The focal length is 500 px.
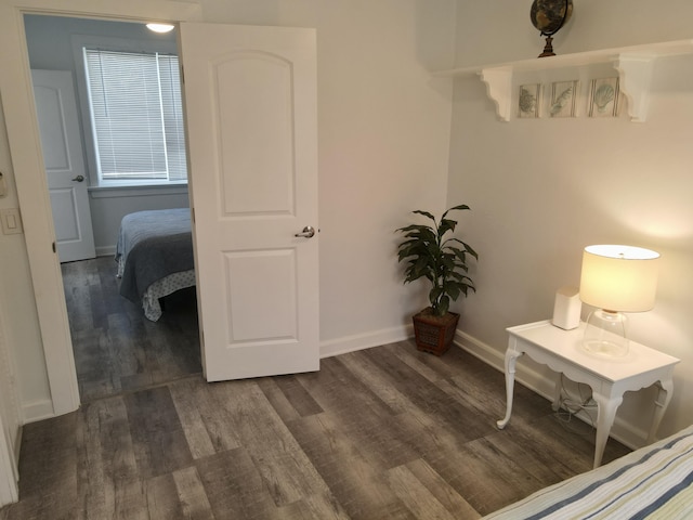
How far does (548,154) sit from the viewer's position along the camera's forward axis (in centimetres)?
272

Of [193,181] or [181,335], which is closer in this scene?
[193,181]

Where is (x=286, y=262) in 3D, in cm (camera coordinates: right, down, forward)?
(-35, 2, 292)

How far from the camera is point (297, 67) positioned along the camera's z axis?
2674mm

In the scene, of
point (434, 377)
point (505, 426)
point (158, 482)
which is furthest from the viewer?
point (434, 377)

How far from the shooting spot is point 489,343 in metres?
3.32

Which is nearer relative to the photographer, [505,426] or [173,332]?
[505,426]

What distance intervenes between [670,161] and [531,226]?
2.77 ft

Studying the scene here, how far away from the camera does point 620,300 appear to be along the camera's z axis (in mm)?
2016

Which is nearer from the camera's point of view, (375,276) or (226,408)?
(226,408)

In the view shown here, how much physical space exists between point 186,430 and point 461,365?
1716mm

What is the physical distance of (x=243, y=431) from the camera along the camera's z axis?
2539mm

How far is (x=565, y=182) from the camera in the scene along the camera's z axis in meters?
2.63

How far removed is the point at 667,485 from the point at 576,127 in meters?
1.81

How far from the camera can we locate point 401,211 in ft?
11.1

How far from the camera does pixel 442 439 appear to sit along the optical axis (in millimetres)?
2482

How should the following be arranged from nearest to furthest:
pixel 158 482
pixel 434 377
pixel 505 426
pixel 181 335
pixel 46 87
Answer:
1. pixel 158 482
2. pixel 505 426
3. pixel 434 377
4. pixel 181 335
5. pixel 46 87

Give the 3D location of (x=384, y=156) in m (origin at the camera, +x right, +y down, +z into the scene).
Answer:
(0.25, -0.66, 3.23)

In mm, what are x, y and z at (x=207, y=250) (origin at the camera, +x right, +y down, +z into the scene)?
(-767, -51, 2773)

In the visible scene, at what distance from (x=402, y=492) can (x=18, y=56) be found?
8.29ft

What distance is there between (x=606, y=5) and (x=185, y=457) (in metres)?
2.84

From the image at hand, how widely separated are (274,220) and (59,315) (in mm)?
1197

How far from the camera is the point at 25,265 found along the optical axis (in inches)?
95.7
